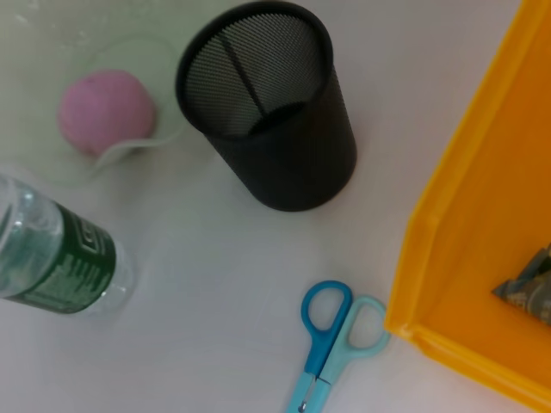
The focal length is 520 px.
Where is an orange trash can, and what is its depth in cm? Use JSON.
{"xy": [482, 216], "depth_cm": 29.9}
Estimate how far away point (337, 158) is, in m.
0.306
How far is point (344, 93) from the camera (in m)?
0.364
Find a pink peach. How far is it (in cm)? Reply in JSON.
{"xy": [106, 111], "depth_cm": 35.2}
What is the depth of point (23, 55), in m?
0.421
